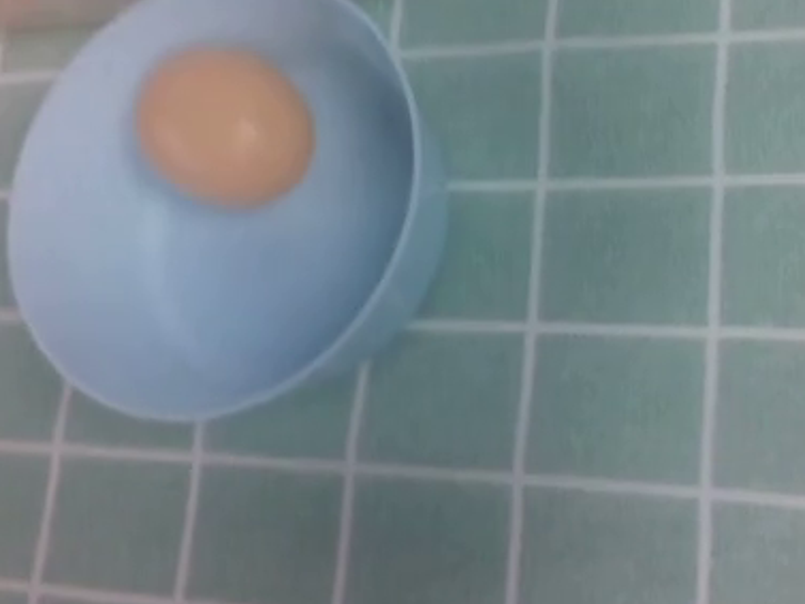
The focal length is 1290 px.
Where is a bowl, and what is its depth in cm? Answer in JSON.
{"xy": [180, 308], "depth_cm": 37.0}
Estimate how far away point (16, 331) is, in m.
0.397
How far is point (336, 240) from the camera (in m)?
0.363
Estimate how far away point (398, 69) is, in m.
0.320
